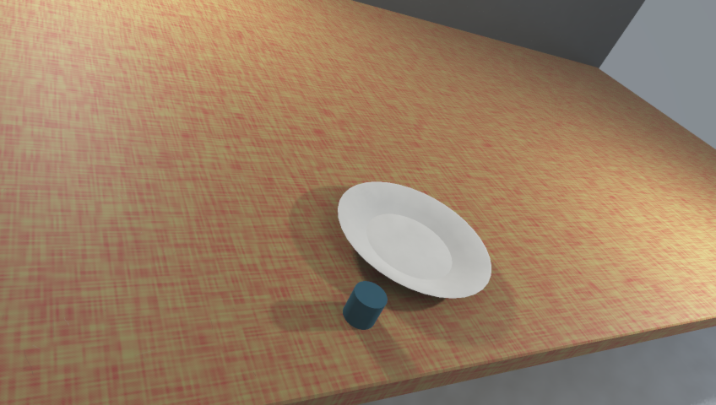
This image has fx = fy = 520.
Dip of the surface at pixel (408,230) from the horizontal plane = 0 degrees
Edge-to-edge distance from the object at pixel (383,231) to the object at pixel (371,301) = 29 millimetres
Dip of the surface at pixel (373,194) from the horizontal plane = 26 degrees
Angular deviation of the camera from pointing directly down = 57 degrees
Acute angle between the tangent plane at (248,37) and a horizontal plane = 0 degrees
